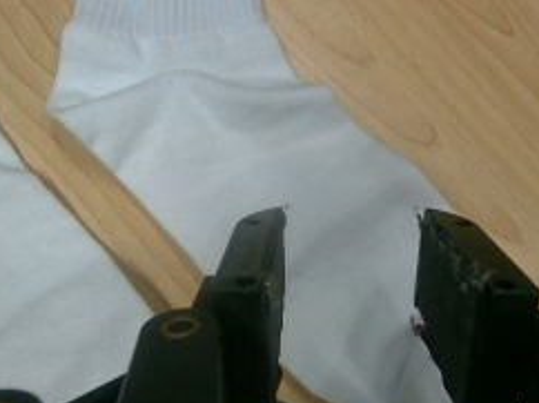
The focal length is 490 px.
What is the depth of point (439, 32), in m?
0.206
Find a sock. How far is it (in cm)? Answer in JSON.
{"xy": [228, 141], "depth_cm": 18.3}
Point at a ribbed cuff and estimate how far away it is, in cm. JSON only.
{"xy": [145, 1], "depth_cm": 19.2}
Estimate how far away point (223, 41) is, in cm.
19.2
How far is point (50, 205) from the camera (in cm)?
16.6
